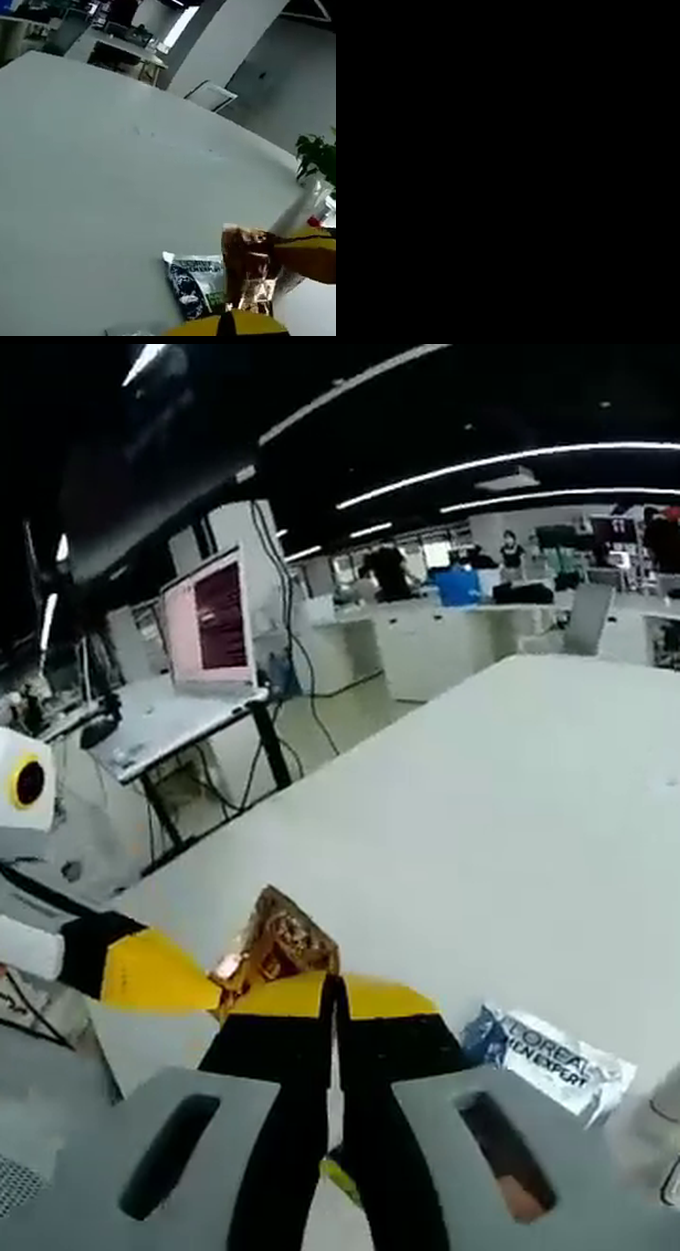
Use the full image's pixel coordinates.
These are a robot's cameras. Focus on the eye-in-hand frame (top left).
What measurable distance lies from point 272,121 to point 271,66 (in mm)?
954

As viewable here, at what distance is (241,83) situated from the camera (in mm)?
3524

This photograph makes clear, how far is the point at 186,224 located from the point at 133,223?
9.4cm

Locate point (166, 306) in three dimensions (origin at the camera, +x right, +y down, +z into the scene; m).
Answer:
(-0.008, 0.149, 0.223)

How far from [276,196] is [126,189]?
0.523m

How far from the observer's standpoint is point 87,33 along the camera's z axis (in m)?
2.090

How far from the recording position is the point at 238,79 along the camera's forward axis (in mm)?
3594

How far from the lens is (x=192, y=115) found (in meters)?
0.981

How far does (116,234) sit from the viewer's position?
282mm

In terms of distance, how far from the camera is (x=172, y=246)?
309 millimetres

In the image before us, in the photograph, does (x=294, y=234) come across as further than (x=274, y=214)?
No

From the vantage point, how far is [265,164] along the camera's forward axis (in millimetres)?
938

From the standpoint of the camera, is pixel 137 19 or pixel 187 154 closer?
pixel 187 154

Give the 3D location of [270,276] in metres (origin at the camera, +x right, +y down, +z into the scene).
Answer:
(0.064, 0.069, 0.126)

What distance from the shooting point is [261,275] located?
123mm

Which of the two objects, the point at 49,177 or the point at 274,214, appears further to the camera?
the point at 274,214

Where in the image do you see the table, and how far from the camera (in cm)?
(36, 195), 27.0 cm

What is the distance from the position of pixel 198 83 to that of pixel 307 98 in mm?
1435
